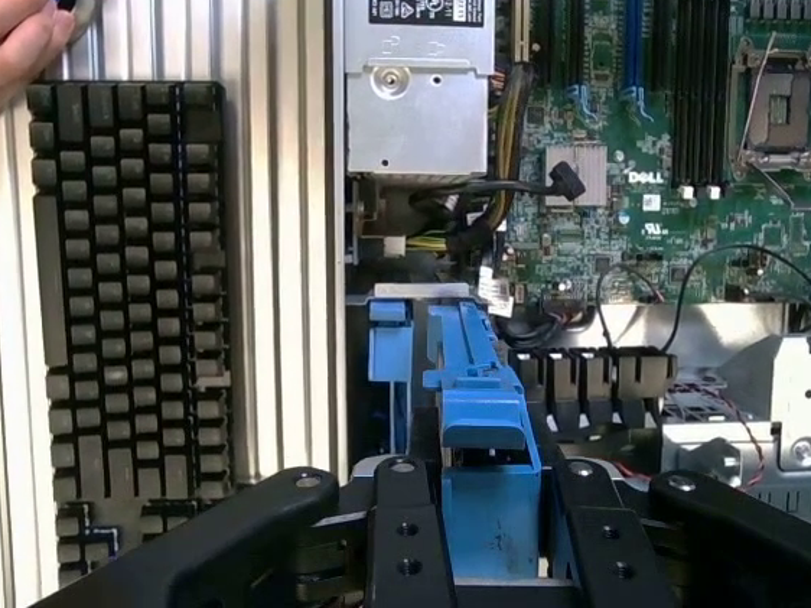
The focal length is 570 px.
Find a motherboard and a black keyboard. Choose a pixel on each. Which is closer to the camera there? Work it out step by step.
Motherboard: at (712, 113), depth ≈ 41.3 cm
Black keyboard: at (127, 153), depth ≈ 37.3 cm
Compare the depths: 37.3 < 41.3
Closer to the camera: black keyboard
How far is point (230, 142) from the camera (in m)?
0.402
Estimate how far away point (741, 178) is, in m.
0.422
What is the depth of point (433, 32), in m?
0.249
